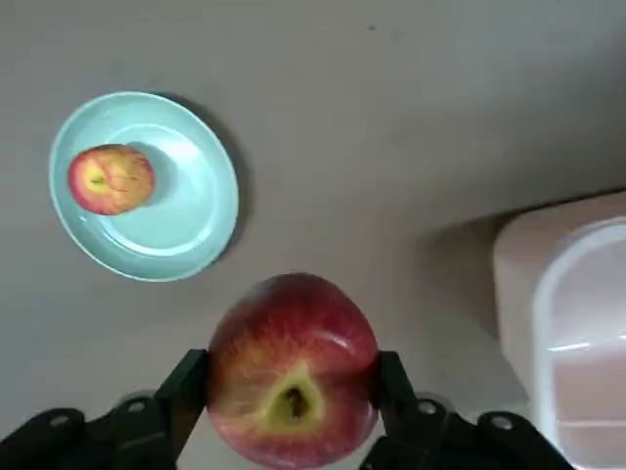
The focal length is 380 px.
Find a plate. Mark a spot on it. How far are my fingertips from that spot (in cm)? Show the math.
Where the fingertips would meet: pixel (294, 363), depth ≈ 15.6 cm
Plate: pixel (163, 240), depth ≈ 42.3 cm
Forward = object depth - fingertip depth = 42.3 - 15.6 = 26.7 cm
Right of the fingertips ≈ -16.0 cm
Down from the fingertips ≈ -5.1 cm
Total distance = √(forward² + right² + down²) = √(26.7² + (-16.0)² + (-5.1)²) = 31.5 cm
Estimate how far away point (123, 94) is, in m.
0.367
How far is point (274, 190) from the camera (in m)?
0.409
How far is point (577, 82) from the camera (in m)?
0.365
